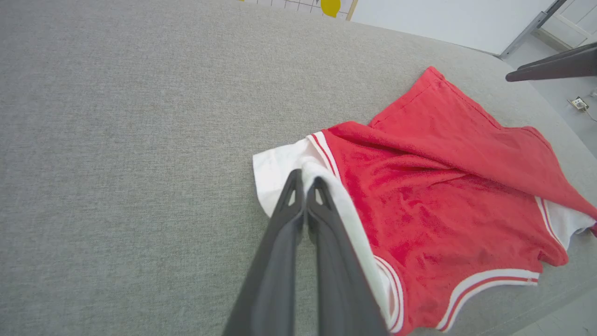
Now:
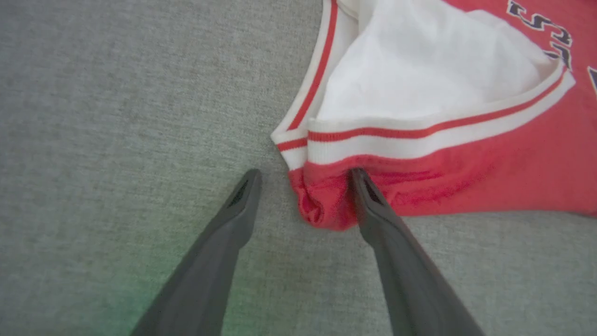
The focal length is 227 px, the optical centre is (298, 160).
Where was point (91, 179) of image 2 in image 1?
[92, 166]
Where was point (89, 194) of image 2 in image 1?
[91, 173]
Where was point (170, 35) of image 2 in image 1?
[127, 96]
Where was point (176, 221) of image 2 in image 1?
[141, 178]
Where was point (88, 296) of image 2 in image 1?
[95, 220]
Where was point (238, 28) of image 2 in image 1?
[163, 88]
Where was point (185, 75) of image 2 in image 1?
[138, 113]
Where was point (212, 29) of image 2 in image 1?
[149, 91]
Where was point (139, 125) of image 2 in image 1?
[115, 138]
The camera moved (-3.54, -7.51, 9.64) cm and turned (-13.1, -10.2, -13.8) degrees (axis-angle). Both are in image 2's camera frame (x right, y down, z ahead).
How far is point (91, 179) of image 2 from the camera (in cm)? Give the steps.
Same point in image 1: (92, 166)
Lens distortion: too large to triangulate
Depth: about 8.5 cm
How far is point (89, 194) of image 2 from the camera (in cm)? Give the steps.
Same point in image 1: (91, 173)
Lens distortion: too large to triangulate
Depth: about 8.4 cm
